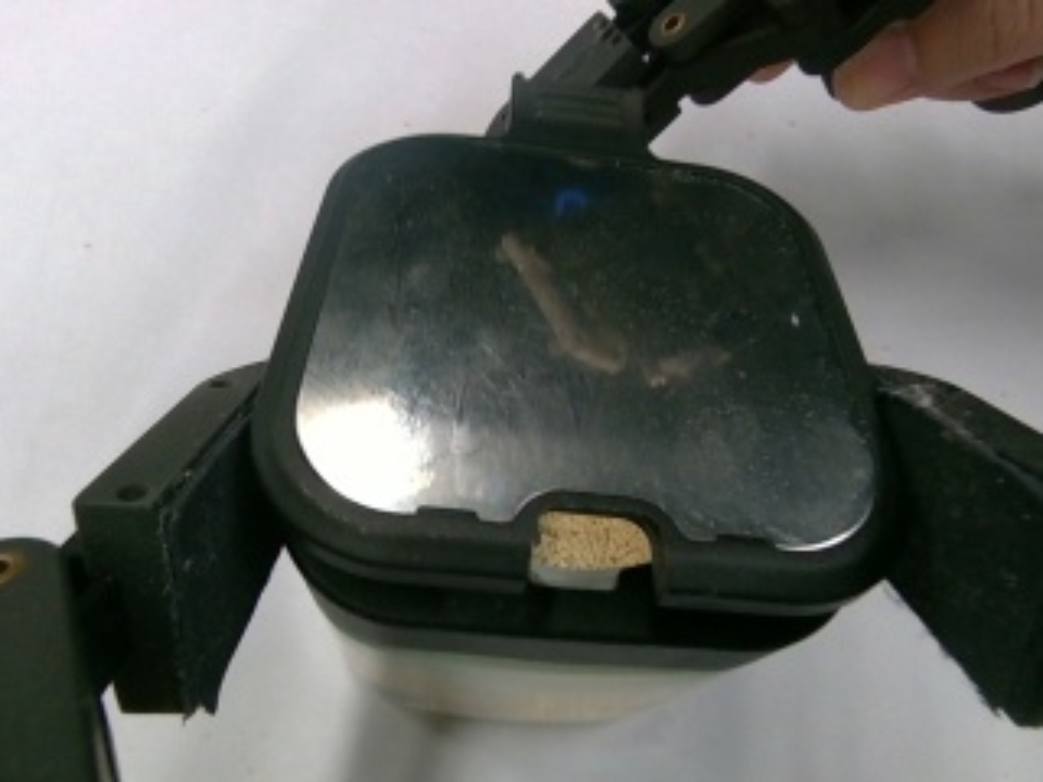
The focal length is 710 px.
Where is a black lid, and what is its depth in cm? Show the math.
Location: (568, 347)
Edges: (277, 346), (869, 396)
Span in pixels = sqrt((869 - 277)^2 + (396 - 346)^2) = 594 px
True span ≈ 6.7 cm
Distance from the camera = focal length * true span / span in pixels = 710 * 6.7 / 594 = 8.0 cm
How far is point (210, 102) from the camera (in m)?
0.24
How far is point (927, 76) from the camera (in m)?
0.14
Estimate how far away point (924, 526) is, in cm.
7.9
